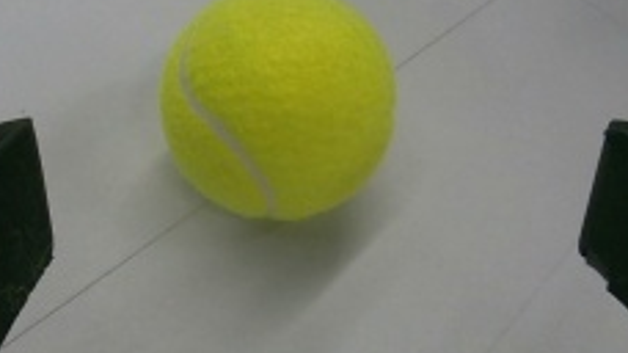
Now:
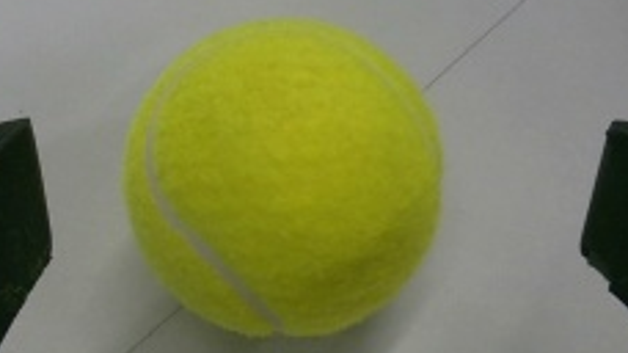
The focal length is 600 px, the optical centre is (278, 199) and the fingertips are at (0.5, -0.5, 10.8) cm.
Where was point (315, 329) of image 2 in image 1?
[297, 211]
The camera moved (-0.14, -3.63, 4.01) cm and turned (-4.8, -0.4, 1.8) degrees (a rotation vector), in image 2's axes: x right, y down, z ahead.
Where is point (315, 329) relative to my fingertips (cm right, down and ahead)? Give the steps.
In image 1: (297, 211)
Lens distortion: small
Without the rotation = (297, 211) rotated by (4.8, 0.4, -1.8) degrees = (301, 160)
Disparity in y = 160 - 329 = -169 px
Pixels from centre = 160 - 199 = -39 px
Depth = (focal length * move down - pixels from centre * move ahead) / disparity = (600 * (-3.63) - (-39) * 4.01) / (-169) = (-2178 - (-156.39)) / (-169) = -2021.61 / (-169) = 12.0 cm
Right of the camera = (x - centre x) * depth / focal length = (315 - 278) * 12.0 / 600 = 0.7 cm
Down from the camera = (y - centre y) * depth / focal length = (329 - 199) * 12.0 / 600 = 2.6 cm
From the fingertips = (right, down, depth) - fingertips = (0.7, 2.6, 12.0) - (0.5, -0.5, 10.8) = (0.2, 3.1, 1.2) cm
Between the fingers? no
